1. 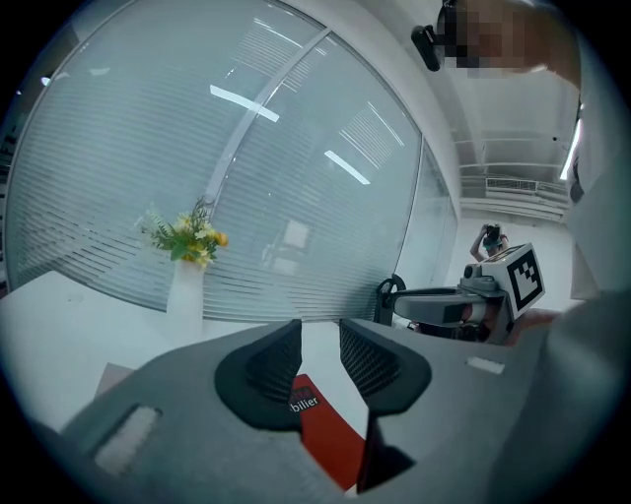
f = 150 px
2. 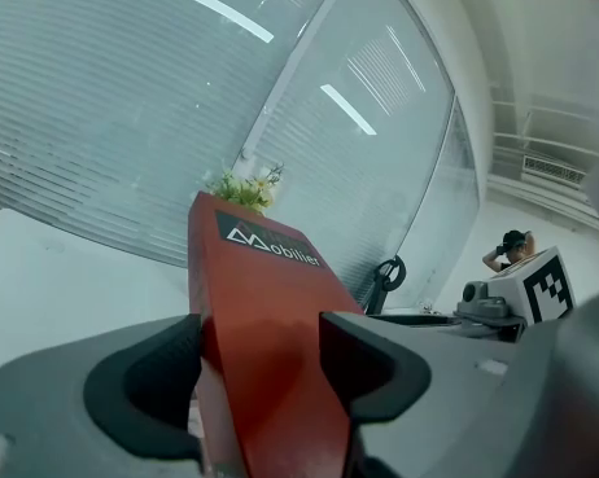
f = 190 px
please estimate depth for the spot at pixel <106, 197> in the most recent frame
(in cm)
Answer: 32 centimeters.
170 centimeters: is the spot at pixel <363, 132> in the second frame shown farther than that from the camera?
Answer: No.
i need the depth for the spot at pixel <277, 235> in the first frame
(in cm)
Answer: 51 centimeters.
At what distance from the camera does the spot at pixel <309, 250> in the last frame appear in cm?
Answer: 16 centimeters.
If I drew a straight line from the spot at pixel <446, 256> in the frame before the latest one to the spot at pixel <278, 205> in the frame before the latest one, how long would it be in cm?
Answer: 244 centimeters.
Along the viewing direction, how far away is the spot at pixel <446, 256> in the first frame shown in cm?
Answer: 178 centimeters.
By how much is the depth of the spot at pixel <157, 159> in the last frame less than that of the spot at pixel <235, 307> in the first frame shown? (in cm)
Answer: 10 centimeters.
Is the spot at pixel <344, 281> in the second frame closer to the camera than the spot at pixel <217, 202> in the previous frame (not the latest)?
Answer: No.
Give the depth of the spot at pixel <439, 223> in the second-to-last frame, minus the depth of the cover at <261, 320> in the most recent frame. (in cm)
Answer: 127 centimeters.
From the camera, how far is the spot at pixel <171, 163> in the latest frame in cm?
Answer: 39 centimeters.
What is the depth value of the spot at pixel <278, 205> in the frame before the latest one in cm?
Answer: 49 centimeters.
